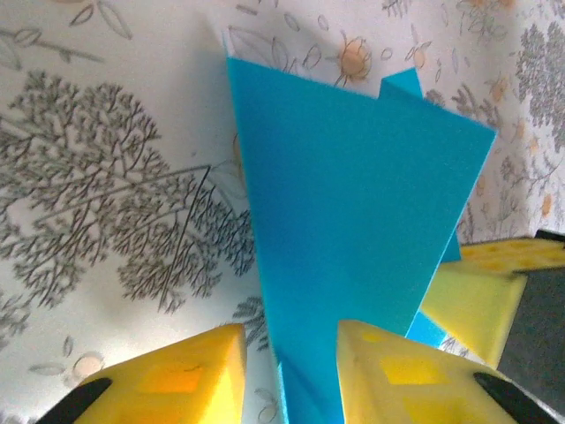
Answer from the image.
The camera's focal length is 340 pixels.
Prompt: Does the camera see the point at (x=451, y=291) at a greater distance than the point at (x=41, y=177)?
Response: Yep.

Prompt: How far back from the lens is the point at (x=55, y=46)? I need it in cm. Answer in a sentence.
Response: The camera is separated from the point at (x=55, y=46) by 8.5 cm.

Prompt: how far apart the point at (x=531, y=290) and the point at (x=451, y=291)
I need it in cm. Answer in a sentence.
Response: The segment joining the point at (x=531, y=290) and the point at (x=451, y=291) has a length of 2.5 cm.

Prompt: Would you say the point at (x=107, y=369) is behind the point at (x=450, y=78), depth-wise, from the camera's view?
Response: Nope.

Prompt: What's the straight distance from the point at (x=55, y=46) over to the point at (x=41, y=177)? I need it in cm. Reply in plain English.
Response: Straight-line distance, the point at (x=55, y=46) to the point at (x=41, y=177): 3.3 cm.

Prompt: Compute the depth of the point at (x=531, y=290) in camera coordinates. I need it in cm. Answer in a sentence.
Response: The point at (x=531, y=290) lies at roughly 11.5 cm from the camera.

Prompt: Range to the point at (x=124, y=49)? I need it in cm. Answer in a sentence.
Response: In this image, the depth of the point at (x=124, y=49) is roughly 9.4 cm.

